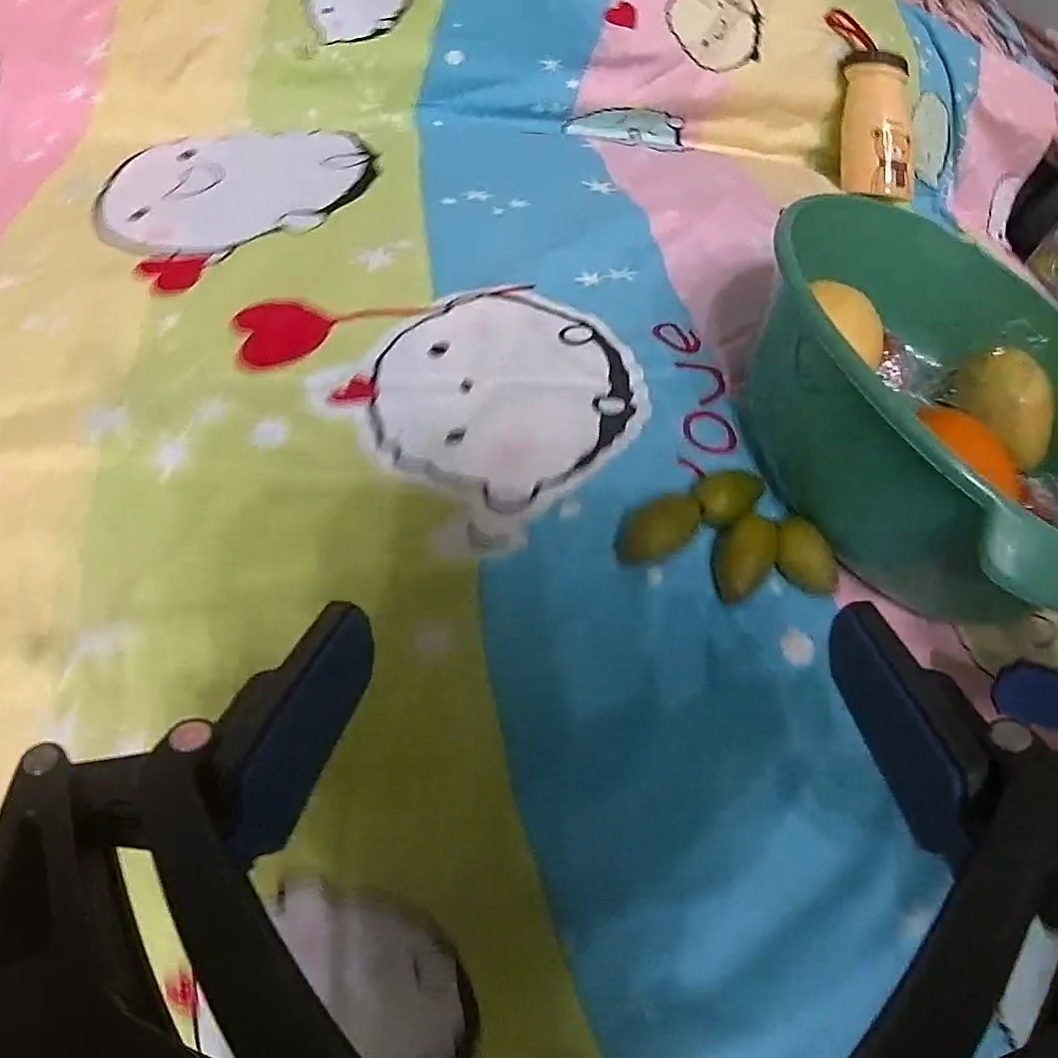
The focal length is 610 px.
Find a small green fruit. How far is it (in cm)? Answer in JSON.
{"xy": [665, 525], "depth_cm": 18.7}
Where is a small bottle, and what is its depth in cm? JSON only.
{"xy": [875, 133], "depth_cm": 44.1}
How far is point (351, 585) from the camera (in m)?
0.155
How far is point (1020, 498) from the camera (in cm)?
19.7
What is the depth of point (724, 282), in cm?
30.7
